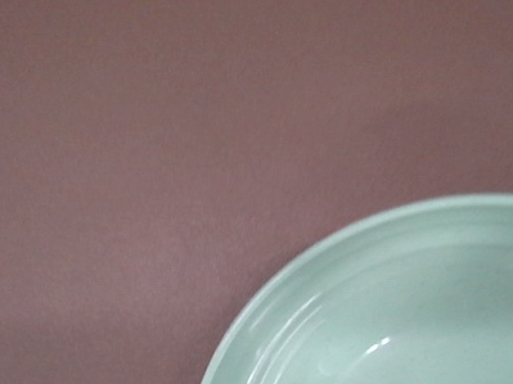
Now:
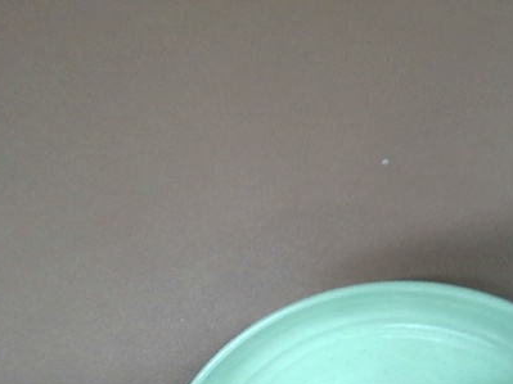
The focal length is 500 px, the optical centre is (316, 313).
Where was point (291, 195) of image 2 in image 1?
[402, 92]
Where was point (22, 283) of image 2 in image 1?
[73, 153]
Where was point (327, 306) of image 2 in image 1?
[438, 217]
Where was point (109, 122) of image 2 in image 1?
out of view
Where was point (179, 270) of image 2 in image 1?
[258, 161]
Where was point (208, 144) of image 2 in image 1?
[314, 19]
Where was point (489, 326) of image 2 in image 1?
out of view
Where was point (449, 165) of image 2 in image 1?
out of view
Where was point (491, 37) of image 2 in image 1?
out of view
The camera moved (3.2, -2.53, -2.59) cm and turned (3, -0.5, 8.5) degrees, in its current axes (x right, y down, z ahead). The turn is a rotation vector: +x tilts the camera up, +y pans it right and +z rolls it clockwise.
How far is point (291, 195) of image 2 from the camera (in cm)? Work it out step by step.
Same point in image 1: (402, 92)
Lens distortion: small
Corrected for the turn = (402, 92) rotated by (-3, 0.5, -8.5) degrees = (374, 112)
Parallax in x = 374 - 291 = 83 px
Pixels from centre = 374 - 316 = 58 px
Depth = (focal length * move right - pixels from centre * move ahead) / parallax = (500 * 3.2 - 58 * (-2.59)) / 83 = (1600 - (-150.22)) / 83 = 1750.22 / 83 = 21.1 cm
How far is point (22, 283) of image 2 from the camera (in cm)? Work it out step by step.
Same point in image 1: (73, 153)
Lens distortion: small
Corrected for the turn = (73, 153) rotated by (-3, 0.5, -8.5) degrees = (63, 218)
Parallax in y = 218 - 283 = -65 px
Pixels from centre = 218 - 313 = -95 px
Depth = (focal length * move down - pixels from centre * move ahead) / parallax = (500 * (-2.53) - (-95) * (-2.59)) / (-65) = (-1265 - 246.05) / (-65) = -1511.05 / (-65) = 23.2 cm
